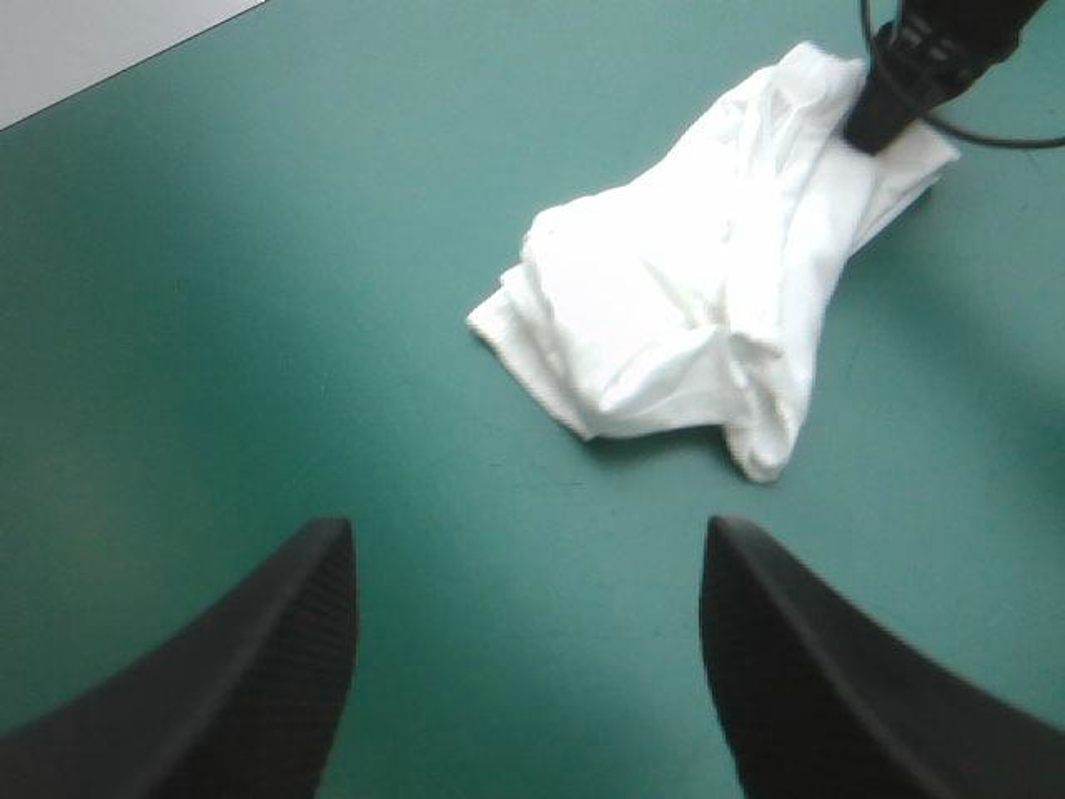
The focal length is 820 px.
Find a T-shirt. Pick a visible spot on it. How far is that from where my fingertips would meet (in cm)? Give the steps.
Where the fingertips would meet: pixel (536, 574), depth ≈ 12.0 cm
T-shirt: pixel (683, 315), depth ≈ 45.3 cm
Ahead = object depth − fingertip depth = 45.3 − 12.0 = 33.3 cm
Right of the fingertips ≈ 8.5 cm
Down from the fingertips ≈ -5.5 cm
Distance = √(ahead² + right² + down²) = √(33.3² + 8.5² + (-5.5)²) = 34.8 cm
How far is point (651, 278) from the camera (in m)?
0.466
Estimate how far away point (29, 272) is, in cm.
53.4
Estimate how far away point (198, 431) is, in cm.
47.7
